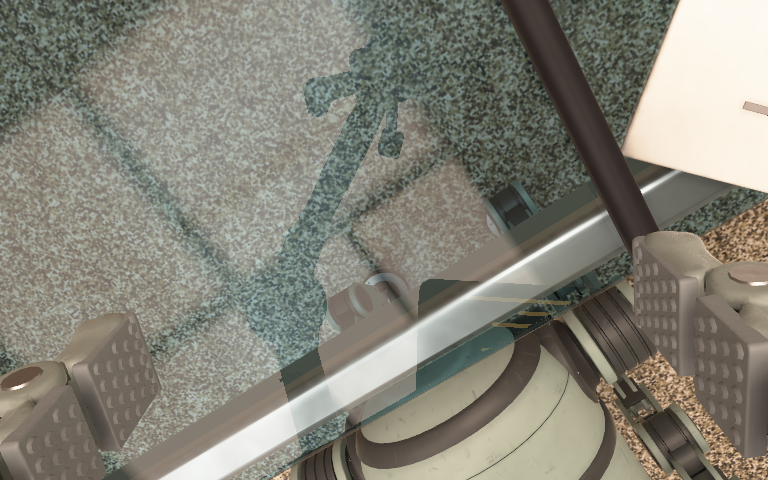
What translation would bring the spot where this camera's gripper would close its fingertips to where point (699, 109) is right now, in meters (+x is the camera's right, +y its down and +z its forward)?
(0.160, -0.084, 0.167)

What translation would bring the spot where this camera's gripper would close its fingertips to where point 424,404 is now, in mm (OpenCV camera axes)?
(40, 142, 457)

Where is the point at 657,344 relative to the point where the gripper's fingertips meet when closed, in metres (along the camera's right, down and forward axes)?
(0.059, 0.004, -0.015)

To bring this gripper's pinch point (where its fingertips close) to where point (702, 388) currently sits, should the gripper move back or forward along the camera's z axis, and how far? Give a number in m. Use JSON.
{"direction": "back", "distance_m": 0.034}

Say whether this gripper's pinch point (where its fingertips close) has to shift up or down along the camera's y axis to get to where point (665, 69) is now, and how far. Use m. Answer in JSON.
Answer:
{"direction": "up", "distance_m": 0.103}

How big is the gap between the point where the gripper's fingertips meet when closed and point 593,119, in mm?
197

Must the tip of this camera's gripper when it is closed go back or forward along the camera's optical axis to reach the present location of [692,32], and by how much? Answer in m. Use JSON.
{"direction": "forward", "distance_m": 0.154}

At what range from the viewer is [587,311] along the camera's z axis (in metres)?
0.646

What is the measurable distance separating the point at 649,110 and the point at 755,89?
2.05 inches

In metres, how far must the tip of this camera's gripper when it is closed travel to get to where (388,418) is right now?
0.505

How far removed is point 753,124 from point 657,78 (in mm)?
57

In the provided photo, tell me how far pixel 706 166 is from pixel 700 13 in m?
0.077

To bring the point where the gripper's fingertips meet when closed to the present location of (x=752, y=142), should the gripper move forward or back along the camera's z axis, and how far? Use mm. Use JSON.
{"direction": "forward", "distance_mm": 173}

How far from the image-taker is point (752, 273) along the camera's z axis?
11.3cm

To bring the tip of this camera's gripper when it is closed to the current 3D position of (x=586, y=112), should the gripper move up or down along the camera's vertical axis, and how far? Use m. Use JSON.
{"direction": "up", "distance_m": 0.079}

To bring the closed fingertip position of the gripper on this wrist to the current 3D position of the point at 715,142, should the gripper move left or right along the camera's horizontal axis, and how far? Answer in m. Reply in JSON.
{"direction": "right", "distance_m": 0.171}

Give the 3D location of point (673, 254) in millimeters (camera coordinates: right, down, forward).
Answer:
(59, 3, 126)

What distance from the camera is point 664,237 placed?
0.133 m

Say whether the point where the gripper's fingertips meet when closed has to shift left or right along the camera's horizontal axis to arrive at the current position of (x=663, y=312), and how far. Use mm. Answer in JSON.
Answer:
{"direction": "right", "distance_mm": 58}

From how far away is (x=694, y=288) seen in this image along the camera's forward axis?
0.118 metres
